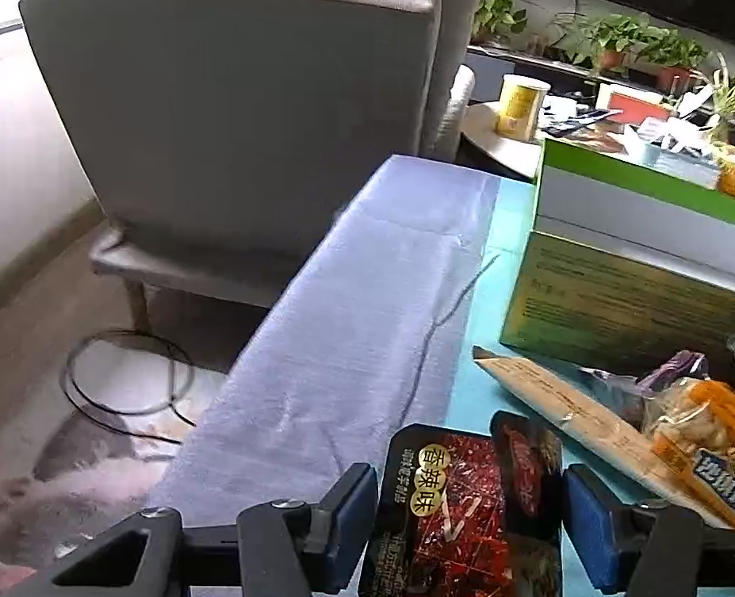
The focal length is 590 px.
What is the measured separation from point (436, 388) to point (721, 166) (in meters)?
1.041

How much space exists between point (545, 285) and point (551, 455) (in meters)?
0.166

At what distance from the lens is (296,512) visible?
0.105 metres

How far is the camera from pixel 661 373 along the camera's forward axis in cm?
25.0

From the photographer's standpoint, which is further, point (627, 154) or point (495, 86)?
point (495, 86)

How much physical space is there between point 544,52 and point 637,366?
8.045ft

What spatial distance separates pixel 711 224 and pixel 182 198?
2.435 ft

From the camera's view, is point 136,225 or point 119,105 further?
point 136,225

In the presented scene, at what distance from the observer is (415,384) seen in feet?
0.906

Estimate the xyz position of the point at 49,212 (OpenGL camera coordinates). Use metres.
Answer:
(-0.748, 0.206, -1.238)

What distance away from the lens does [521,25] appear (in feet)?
7.606

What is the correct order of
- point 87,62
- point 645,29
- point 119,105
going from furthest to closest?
1. point 645,29
2. point 119,105
3. point 87,62

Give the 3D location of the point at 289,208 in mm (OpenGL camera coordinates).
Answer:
(-117, 132, -863)

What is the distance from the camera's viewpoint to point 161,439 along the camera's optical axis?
0.879 metres

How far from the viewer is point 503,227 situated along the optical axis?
17.59 inches

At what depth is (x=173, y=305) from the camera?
1174 millimetres

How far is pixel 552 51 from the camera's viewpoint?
7.828ft

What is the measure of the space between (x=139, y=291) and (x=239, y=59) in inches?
22.02

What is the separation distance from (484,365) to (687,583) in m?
0.213

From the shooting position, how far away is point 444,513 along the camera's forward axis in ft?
0.408

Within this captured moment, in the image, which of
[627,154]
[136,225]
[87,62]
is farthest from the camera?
[627,154]

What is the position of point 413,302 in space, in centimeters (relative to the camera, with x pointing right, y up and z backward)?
(2.6, -0.2, -33.7)

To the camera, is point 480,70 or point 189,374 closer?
point 189,374
